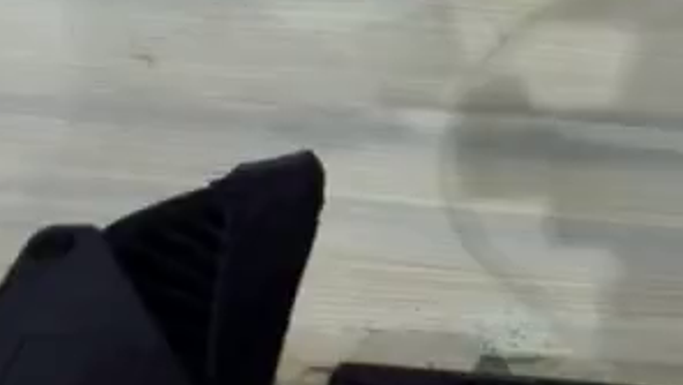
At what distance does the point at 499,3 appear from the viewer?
0.460m

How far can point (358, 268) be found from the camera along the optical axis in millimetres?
506

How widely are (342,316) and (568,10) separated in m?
0.222

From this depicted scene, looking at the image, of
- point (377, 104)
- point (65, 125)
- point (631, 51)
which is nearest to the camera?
point (631, 51)

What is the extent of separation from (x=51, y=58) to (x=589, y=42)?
305mm

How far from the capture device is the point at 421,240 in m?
0.495

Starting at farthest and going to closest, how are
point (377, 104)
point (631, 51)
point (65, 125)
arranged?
point (65, 125) > point (377, 104) > point (631, 51)

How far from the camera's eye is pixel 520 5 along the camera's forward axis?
0.458m

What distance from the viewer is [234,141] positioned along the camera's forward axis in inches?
19.88

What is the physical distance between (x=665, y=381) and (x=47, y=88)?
39.5 cm

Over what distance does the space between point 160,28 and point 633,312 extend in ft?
1.038

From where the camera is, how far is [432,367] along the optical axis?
1.669 ft

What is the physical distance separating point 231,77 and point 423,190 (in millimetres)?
126

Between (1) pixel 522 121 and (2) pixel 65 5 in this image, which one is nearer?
(1) pixel 522 121

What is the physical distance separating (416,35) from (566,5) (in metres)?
0.086

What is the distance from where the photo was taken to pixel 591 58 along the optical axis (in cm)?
45.6

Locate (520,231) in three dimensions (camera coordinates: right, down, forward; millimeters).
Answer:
(103, 23, 483)

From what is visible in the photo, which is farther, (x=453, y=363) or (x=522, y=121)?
(x=453, y=363)

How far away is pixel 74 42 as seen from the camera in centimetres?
51.1

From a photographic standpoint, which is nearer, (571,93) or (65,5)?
(571,93)

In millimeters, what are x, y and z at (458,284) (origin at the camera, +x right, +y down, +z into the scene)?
(68, 54, 496)

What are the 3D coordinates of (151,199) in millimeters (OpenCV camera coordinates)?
(-107, 3, 522)

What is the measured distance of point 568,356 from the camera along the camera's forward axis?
19.35 inches
